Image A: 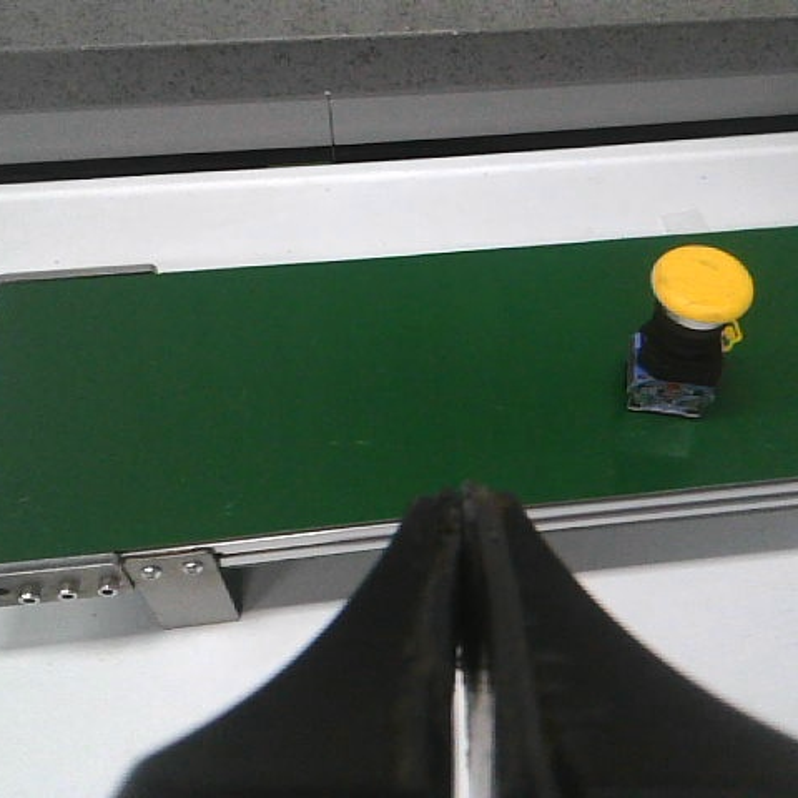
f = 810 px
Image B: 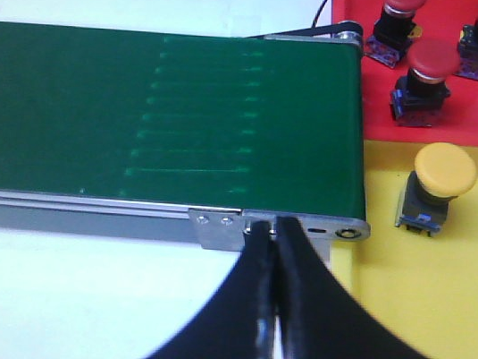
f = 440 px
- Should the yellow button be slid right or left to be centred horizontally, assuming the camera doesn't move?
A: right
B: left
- B
